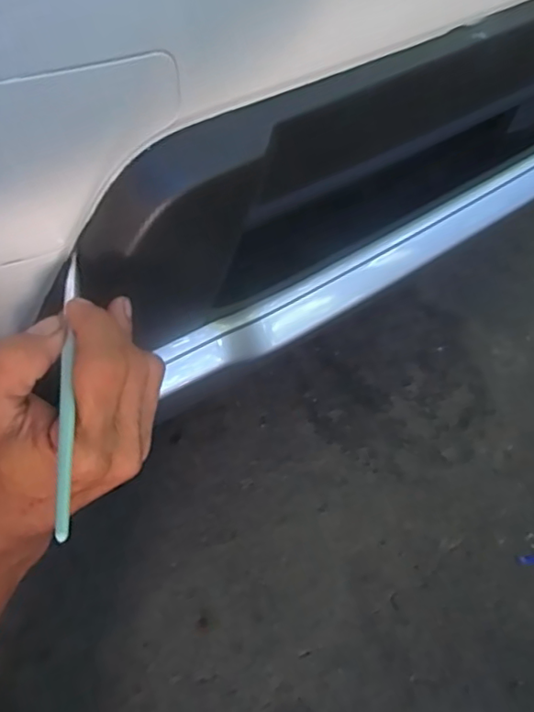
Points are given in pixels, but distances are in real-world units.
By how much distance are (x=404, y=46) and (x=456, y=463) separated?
0.534 meters

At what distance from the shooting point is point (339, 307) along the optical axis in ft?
1.519

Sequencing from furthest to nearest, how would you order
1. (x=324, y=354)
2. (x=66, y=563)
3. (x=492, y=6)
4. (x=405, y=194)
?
(x=324, y=354)
(x=66, y=563)
(x=405, y=194)
(x=492, y=6)

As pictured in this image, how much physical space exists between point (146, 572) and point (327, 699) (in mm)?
234

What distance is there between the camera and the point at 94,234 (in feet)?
0.990

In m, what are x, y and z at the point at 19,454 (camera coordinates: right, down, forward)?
(-0.106, 0.043, 0.255)

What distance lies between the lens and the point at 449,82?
1.202 ft

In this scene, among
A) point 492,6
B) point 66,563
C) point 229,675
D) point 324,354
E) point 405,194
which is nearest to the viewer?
point 492,6

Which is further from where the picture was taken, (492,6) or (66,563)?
(66,563)

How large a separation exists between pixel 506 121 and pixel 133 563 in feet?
1.995

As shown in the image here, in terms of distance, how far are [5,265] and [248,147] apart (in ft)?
0.446

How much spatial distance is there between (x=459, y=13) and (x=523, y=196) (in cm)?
24.1

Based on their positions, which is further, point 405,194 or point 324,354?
point 324,354

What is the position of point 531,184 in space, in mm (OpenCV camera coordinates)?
(251, -161, 543)

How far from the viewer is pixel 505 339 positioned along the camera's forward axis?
860 millimetres

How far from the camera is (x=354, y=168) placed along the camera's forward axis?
395 millimetres

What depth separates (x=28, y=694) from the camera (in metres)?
0.584

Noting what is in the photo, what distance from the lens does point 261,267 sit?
445mm

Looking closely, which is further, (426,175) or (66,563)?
(66,563)

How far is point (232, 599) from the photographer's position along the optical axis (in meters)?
0.638

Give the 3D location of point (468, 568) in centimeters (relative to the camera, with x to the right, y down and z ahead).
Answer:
(23.0, 24.1, 64.9)

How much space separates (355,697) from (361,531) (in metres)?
0.175

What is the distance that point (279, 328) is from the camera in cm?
43.6
